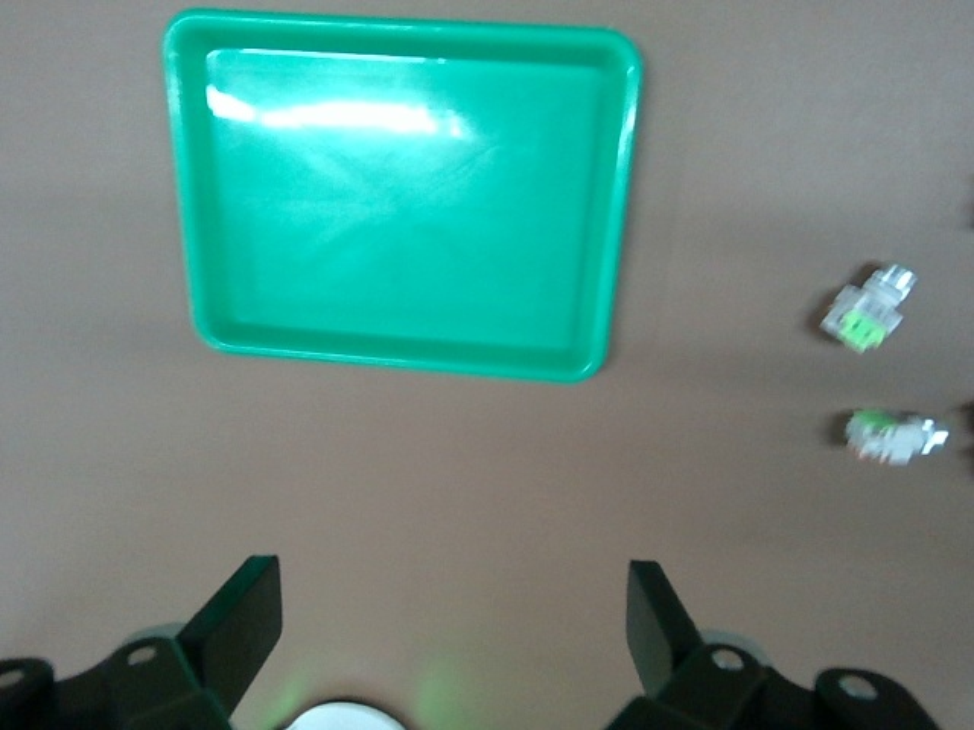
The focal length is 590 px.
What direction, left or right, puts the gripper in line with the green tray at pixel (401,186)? left
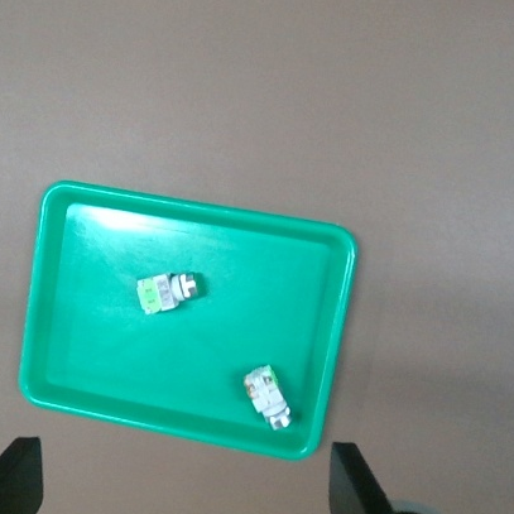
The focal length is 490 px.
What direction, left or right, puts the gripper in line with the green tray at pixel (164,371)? left
